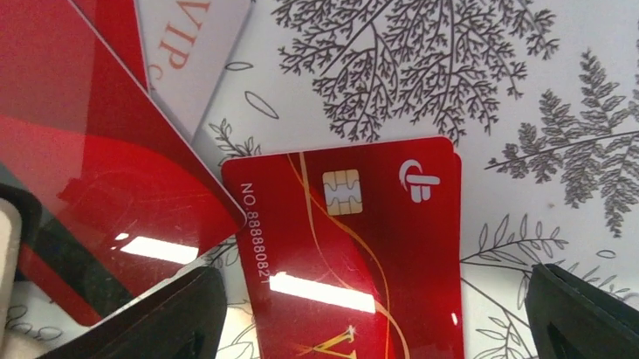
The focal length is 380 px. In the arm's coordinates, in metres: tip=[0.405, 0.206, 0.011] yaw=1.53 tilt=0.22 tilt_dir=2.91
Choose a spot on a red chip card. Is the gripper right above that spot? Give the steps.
Red chip card: at (349, 254)
Where the gripper would land: (379, 283)
Gap right in the image ≈ -0.007 m
Gap up in the image ≈ 0.009 m
Image right, in the arm's axes = (cos(yaw), sin(yaw)) = (cos(1.53), sin(1.53)) = (0.041, 0.999)
Image up, in the arm's axes = (-sin(yaw), cos(yaw)) = (-0.999, 0.041)
Move = gap right · image right + gap up · image up = -0.007 · (0.041, 0.999) + 0.009 · (-0.999, 0.041) = (-0.009, -0.007) m
Target = tip + move = (0.405, 0.206) + (-0.009, -0.007) = (0.396, 0.199) m
Distance to move = √((-0.009)² + (-0.007)²) = 0.011 m
Lined up (within 0.02 m)? 0.011 < 0.02, so yes
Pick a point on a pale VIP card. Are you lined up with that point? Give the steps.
Pale VIP card: at (188, 36)
Where the gripper would land: (379, 283)
Gap right in the image ≈ -0.041 m
Gap up in the image ≈ 0.061 m
Image right, in the arm's axes = (cos(yaw), sin(yaw)) = (cos(1.53), sin(1.53)) = (0.041, 0.999)
Image up, in the arm's axes = (-sin(yaw), cos(yaw)) = (-0.999, 0.041)
Move = gap right · image right + gap up · image up = -0.041 · (0.041, 0.999) + 0.061 · (-0.999, 0.041) = (-0.063, -0.038) m
Target = tip + move = (0.405, 0.206) + (-0.063, -0.038) = (0.342, 0.168) m
Distance to move = √((-0.063)² + (-0.038)²) = 0.074 m
Lined up (within 0.02 m)? 0.074 ≥ 0.02, so no
